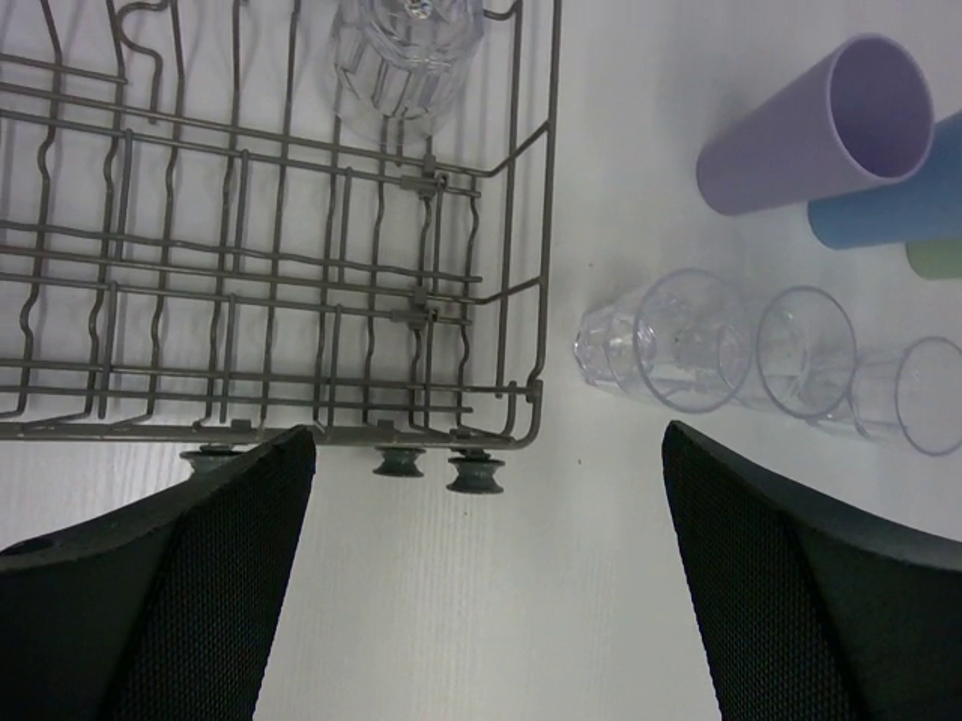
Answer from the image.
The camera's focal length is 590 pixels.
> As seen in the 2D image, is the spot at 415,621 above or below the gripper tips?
The spot at 415,621 appears below the gripper tips in the 2D image.
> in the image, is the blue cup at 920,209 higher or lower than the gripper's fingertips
In the image, the blue cup at 920,209 appears higher than the gripper's fingertips.
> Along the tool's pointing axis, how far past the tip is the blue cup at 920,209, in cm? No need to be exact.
25 cm in the pointing direction.
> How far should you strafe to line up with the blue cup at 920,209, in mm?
Maybe 295 mm right.
